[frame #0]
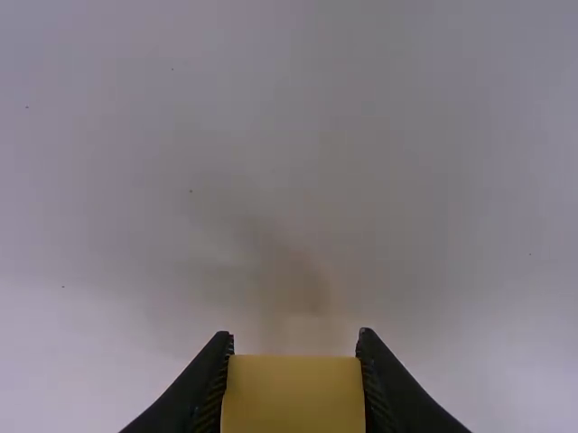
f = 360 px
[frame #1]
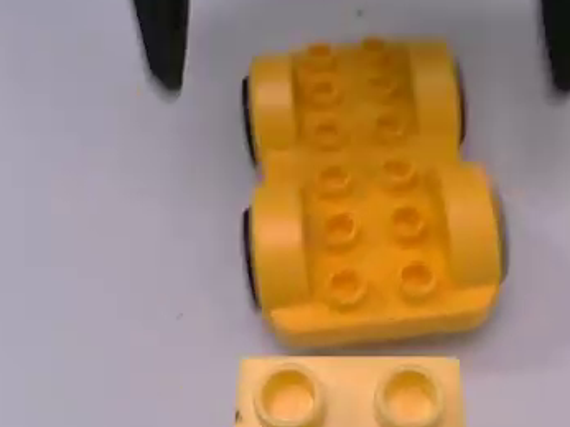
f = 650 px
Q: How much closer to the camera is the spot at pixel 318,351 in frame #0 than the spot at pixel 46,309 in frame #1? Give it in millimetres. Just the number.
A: 58
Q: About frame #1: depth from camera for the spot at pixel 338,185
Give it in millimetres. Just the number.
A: 157
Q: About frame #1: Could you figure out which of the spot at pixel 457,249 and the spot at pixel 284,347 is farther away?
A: spot at pixel 284,347
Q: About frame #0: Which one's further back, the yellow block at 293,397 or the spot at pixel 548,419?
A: spot at pixel 548,419
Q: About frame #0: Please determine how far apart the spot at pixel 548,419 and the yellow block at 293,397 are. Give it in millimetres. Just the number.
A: 111
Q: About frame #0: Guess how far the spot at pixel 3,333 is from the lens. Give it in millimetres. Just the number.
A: 134
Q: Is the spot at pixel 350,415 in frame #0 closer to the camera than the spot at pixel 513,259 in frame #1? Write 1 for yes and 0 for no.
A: 1
